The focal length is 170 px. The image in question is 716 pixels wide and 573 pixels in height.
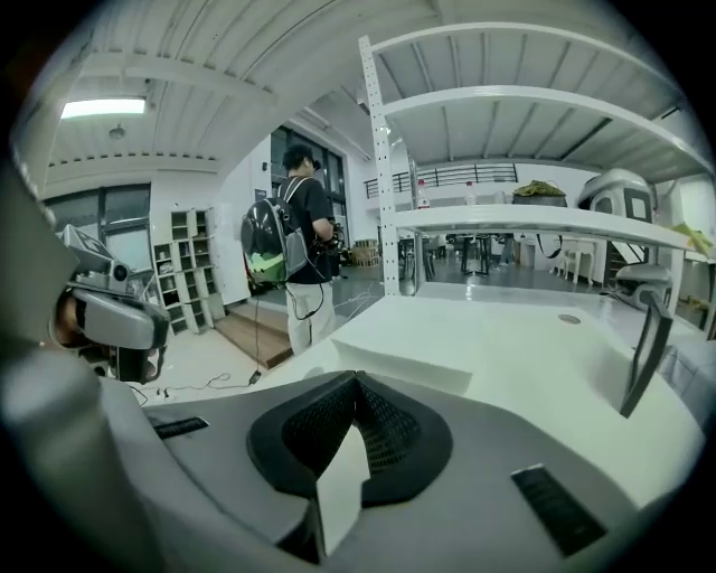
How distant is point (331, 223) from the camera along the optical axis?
0.889m

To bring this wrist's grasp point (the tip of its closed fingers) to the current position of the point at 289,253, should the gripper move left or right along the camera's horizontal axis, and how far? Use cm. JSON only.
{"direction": "left", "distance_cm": 32.4}

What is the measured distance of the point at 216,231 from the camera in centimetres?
199.3

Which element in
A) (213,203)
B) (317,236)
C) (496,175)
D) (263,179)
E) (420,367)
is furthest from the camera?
(496,175)

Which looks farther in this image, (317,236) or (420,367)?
(317,236)

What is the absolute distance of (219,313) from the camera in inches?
88.76

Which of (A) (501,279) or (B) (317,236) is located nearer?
(B) (317,236)

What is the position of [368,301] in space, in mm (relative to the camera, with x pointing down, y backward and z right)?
(210, -2052, 131)

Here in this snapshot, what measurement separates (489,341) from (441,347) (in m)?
0.092

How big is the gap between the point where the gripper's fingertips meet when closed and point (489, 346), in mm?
265

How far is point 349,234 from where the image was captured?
5514 millimetres

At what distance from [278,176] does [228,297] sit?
316.7 centimetres

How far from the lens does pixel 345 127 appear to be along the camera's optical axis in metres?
3.835

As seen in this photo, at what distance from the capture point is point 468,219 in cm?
41.2

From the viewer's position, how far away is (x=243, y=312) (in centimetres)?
218.1

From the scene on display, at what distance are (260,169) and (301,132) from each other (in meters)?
2.103

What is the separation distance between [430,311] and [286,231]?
71.3cm

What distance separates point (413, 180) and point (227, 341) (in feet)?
8.107

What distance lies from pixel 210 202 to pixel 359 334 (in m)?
3.593

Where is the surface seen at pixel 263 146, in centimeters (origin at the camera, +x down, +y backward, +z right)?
(-313.9, -289.2, -213.9)

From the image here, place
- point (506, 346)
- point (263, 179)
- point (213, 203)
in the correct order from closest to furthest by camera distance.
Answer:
point (506, 346) < point (213, 203) < point (263, 179)

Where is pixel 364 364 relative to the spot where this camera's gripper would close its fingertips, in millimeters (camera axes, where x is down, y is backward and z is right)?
(37, -74, 14)

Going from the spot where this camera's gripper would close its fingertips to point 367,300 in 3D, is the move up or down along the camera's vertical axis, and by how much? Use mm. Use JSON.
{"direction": "down", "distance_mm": 149}

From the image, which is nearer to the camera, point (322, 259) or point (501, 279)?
point (322, 259)

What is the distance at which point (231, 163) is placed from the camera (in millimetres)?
2079

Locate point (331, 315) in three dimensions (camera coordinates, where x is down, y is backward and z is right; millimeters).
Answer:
(189, -1027, -162)

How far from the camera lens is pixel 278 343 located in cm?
153.7
